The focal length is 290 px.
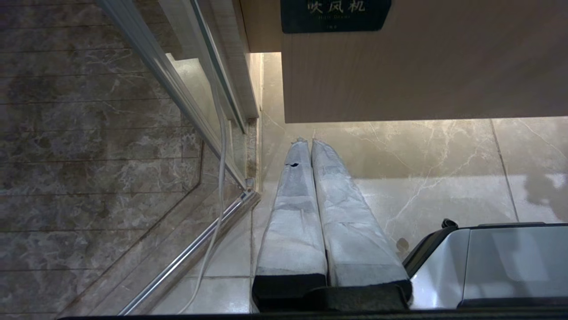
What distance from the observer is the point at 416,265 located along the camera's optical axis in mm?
387

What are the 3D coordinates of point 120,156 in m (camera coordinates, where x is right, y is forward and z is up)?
(-0.377, 0.651, 0.020)

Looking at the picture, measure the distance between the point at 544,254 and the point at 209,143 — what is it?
455 millimetres

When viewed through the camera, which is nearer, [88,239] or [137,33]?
[137,33]

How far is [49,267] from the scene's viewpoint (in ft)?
1.898

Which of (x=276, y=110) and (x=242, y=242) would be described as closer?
(x=242, y=242)

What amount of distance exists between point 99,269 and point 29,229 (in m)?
0.189

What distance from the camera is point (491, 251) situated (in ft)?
1.230

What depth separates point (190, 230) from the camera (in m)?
0.589

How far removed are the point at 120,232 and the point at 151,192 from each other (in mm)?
100

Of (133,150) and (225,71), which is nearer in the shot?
(225,71)

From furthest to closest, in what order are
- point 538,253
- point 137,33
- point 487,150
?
point 487,150, point 538,253, point 137,33

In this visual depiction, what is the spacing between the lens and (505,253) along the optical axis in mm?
375

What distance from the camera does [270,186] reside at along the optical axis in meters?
0.650

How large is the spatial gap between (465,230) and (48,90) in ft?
3.087

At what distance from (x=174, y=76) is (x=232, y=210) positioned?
392 mm

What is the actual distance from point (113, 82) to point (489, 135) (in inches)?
36.70

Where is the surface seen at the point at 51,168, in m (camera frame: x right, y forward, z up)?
(-0.533, 0.648, -0.007)

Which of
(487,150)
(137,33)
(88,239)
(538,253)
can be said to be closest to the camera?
(137,33)

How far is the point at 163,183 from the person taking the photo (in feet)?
2.063

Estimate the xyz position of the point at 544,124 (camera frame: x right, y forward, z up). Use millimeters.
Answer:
(626, 684, 99)

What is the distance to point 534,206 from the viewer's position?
62.7 centimetres

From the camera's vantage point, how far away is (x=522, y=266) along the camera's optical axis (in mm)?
370
